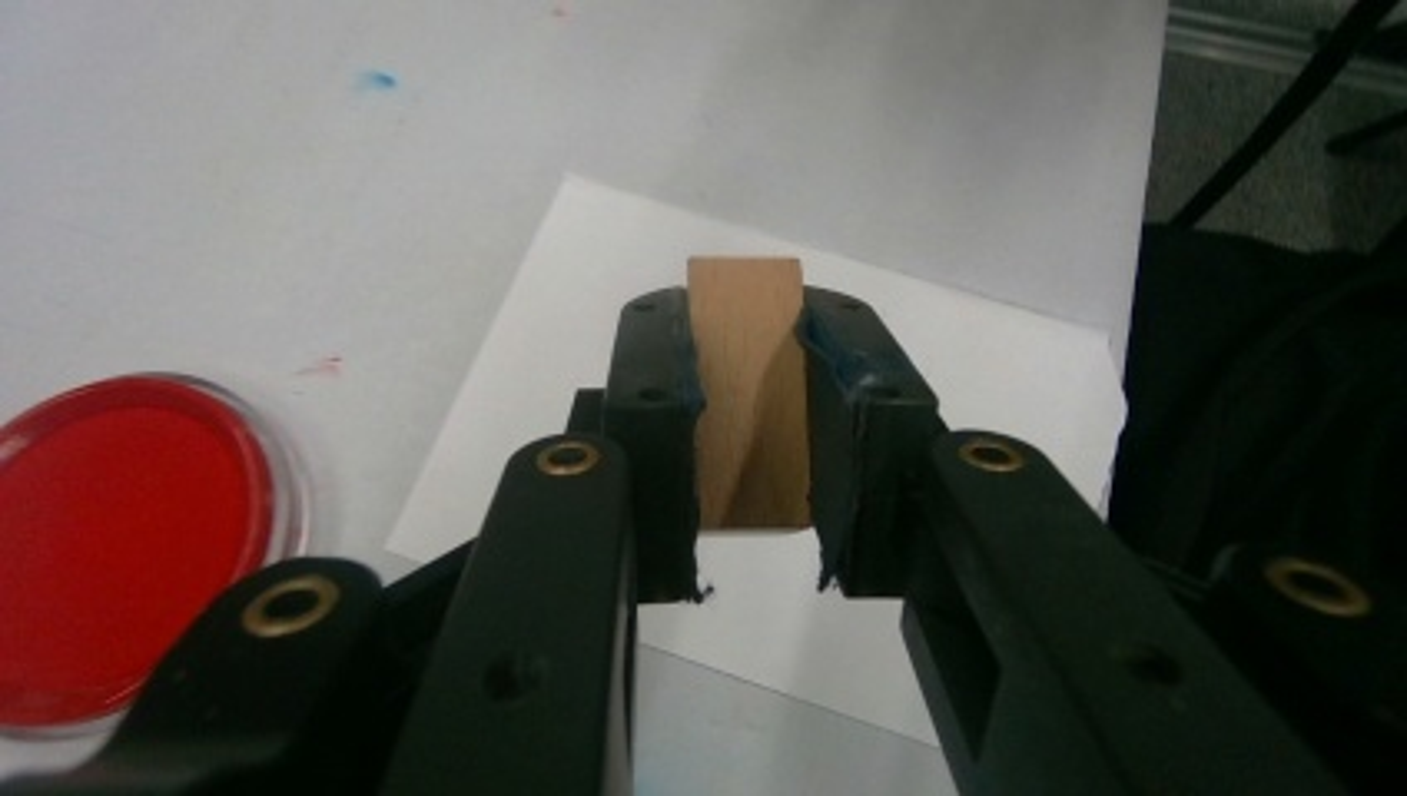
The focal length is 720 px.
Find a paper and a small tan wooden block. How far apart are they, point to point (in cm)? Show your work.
Paper: at (997, 356), depth ≈ 18.4 cm
Small tan wooden block: at (748, 389), depth ≈ 9.7 cm
Offset in the image plane ≈ 7.0 cm
Depth offset = 18.4 - 9.7 = 8.7 cm
Distance = sqrt(offset in the image plane^2 + depth offset^2) = sqrt(7.0^2 + 8.7^2) = 11.2 cm
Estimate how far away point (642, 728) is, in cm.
15.5
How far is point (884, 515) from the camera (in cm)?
8.3
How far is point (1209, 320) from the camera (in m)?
0.272
